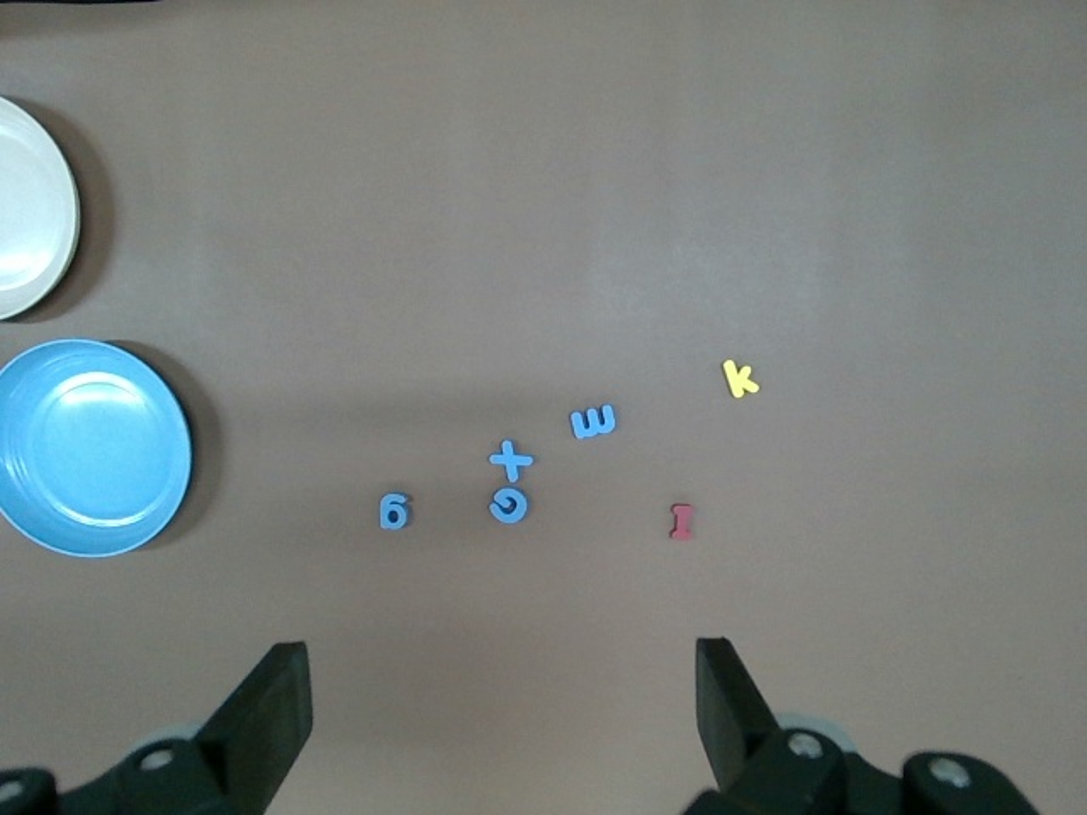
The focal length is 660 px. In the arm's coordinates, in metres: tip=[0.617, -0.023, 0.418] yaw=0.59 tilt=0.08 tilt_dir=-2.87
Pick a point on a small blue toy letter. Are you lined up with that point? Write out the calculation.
Small blue toy letter: at (590, 423)
Where the gripper would land: (567, 434)
Gap right in the picture ~ 0.020 m
Gap up in the picture ~ 0.010 m
Picture right, in the arm's axes = (cos(yaw), sin(yaw)) = (cos(0.59), sin(0.59)) = (0.831, 0.556)
Picture up, in the arm's axes = (-sin(yaw), cos(yaw)) = (-0.556, 0.831)
Move = gap right * picture right + gap up * picture up = 0.020 * (0.831, 0.556) + 0.010 * (-0.556, 0.831) = (0.011, 0.019) m
New position = tip + move = (0.617, -0.023) + (0.011, 0.019) = (0.628, -0.004) m
Distance to move = sqrt(0.011**2 + 0.019**2) = 0.022 m
Lined up (within 0.02 m)? 0.022 >= 0.02, so no
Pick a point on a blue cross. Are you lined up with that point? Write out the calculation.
Blue cross: at (506, 459)
Where the gripper would land: (567, 434)
Gap right in the picture ~ -0.054 m
Gap up in the picture ~ -0.021 m
Picture right, in the arm's axes = (cos(yaw), sin(yaw)) = (cos(0.59), sin(0.59)) = (0.831, 0.556)
Picture up, in the arm's axes = (-sin(yaw), cos(yaw)) = (-0.556, 0.831)
Move = gap right * picture right + gap up * picture up = -0.054 * (0.831, 0.556) + (-0.021) * (-0.556, 0.831) = (-0.033, -0.047) m
New position = tip + move = (0.617, -0.023) + (-0.033, -0.047) = (0.584, -0.070) m
Distance to move = sqrt((-0.033)**2 + (-0.047)**2) = 0.057 m
Lined up (within 0.02 m)? 0.057 >= 0.02, so no
